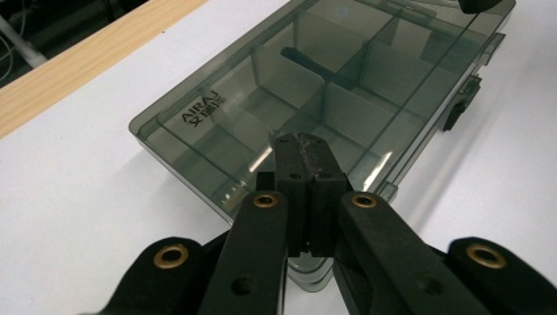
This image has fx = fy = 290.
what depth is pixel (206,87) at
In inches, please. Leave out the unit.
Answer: 7.2
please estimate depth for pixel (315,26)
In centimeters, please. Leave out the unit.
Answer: 21.4
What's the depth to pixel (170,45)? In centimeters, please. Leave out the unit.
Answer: 27.1
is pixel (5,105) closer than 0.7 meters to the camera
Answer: yes
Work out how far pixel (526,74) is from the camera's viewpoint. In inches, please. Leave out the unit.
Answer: 8.7
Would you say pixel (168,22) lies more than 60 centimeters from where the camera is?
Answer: no
